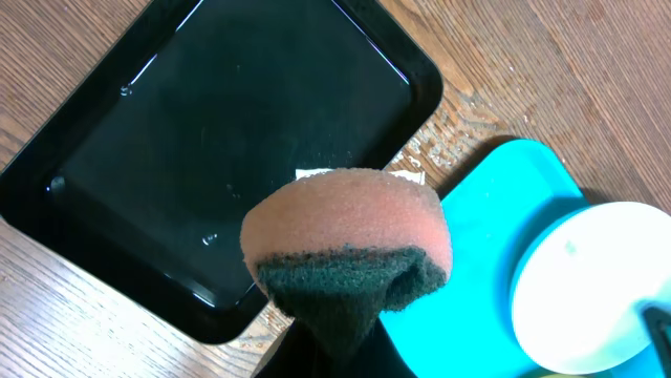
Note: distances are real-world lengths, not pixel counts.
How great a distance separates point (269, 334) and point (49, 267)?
0.595 ft

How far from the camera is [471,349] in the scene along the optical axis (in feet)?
1.139

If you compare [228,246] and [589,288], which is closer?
[228,246]

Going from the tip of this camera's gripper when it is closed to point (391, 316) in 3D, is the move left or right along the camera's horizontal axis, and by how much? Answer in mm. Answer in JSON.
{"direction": "right", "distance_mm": 53}

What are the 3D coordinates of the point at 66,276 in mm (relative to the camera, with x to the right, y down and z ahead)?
(-211, 68, 263)

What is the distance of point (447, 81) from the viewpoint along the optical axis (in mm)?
297

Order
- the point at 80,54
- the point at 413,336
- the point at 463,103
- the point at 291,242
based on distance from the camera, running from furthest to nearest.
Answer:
the point at 413,336 → the point at 463,103 → the point at 80,54 → the point at 291,242

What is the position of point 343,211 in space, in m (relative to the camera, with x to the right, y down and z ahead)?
(0.001, 0.005, 0.073)

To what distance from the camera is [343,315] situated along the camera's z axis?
67mm

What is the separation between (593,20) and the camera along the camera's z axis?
315 mm

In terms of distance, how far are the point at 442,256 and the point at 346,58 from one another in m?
0.227

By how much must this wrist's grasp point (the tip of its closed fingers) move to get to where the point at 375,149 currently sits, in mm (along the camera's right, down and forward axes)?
(34, -68, 192)

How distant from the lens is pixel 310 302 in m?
0.068

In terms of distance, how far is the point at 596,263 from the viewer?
13.58 inches

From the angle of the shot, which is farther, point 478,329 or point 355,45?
point 478,329

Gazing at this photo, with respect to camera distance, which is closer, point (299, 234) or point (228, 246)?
point (299, 234)

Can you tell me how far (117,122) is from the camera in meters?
0.249

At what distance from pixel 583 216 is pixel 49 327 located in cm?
47.2

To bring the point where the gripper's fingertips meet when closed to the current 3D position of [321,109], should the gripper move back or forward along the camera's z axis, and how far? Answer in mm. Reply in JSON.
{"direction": "forward", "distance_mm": 182}

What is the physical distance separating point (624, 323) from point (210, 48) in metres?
0.495

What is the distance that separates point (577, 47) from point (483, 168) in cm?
14.5

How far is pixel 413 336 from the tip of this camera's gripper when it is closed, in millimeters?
270

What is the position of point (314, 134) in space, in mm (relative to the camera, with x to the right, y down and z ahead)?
(-19, -45, 279)

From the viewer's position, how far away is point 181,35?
248 millimetres

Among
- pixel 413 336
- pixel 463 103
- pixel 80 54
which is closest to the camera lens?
pixel 80 54

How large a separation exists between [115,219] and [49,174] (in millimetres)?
53

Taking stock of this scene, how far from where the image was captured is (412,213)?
0.078m
